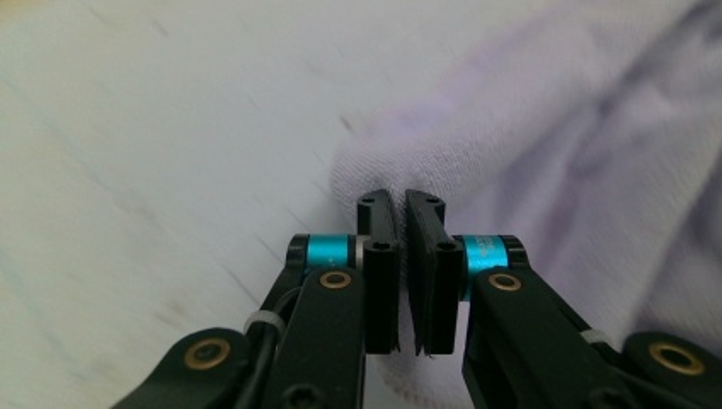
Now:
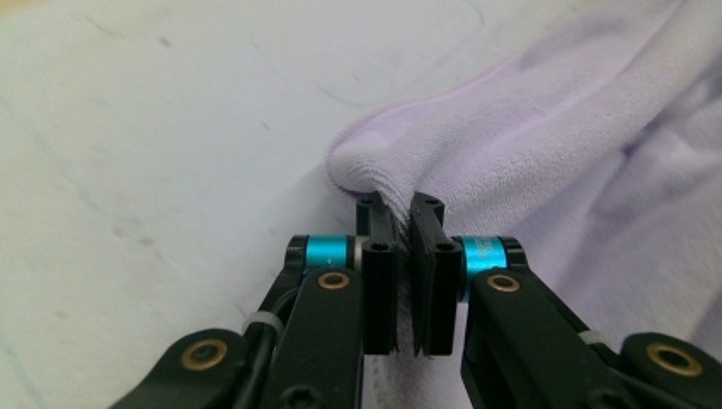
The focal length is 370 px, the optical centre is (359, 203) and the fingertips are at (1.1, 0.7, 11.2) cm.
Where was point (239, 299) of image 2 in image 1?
[239, 270]
